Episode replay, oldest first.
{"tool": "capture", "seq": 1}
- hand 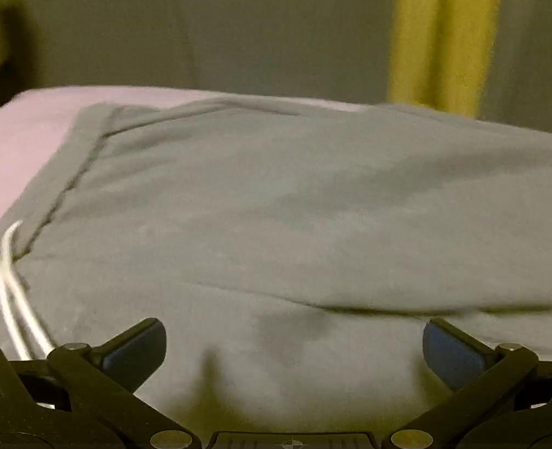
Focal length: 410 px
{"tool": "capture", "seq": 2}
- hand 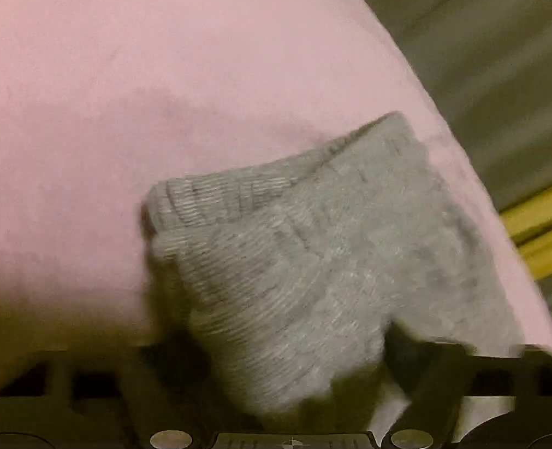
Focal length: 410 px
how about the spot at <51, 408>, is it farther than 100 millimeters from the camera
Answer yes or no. no
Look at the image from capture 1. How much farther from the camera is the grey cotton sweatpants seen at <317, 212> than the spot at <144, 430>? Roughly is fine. 177 millimeters
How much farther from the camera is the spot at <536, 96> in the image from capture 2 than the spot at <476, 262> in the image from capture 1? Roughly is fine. 634 millimeters
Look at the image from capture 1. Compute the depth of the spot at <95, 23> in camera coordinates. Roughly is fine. 1121 millimeters
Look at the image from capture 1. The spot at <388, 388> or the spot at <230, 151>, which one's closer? the spot at <388, 388>
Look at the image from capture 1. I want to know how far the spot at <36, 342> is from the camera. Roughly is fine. 202 millimeters
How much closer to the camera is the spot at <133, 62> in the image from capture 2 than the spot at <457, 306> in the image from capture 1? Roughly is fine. 25 millimeters
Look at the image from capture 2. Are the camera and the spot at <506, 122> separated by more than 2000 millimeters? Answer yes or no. no
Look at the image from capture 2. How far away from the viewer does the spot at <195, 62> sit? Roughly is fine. 185 millimeters
